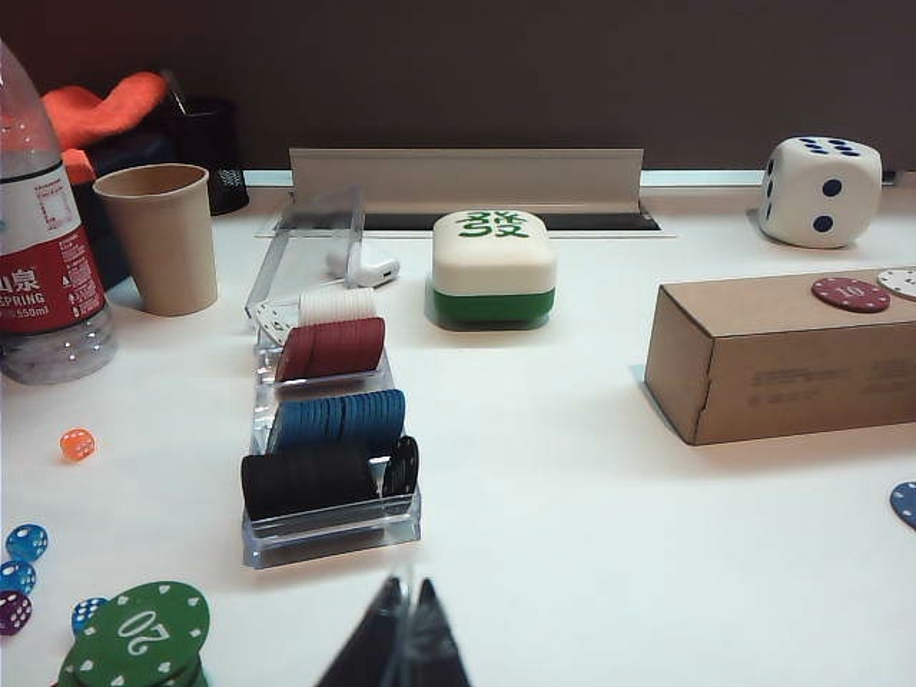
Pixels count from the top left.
So how far away from us is the red chip at (848, 294) in this picture? Give it in cm. A rough figure will do. Digits only.
Answer: 35
State the lateral offset of the red chip at (848, 294) with respect to the gripper tips. Give it in cm. A rough figure will do. Digits only. Use signs: + is right.
Answer: 21
